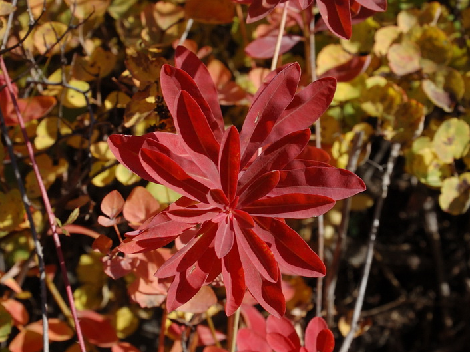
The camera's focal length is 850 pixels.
Of the dry brown twig seen at (371, 248) and the bright red leaf rosette seen at (235, 183), the one in front from the camera's view is the bright red leaf rosette.
The green plant stem seen at (279, 37) has a depth from the camera of 31.8 cm.
From the dry brown twig seen at (371, 248) to the bright red leaf rosette seen at (235, 183) it is 12.7 cm.
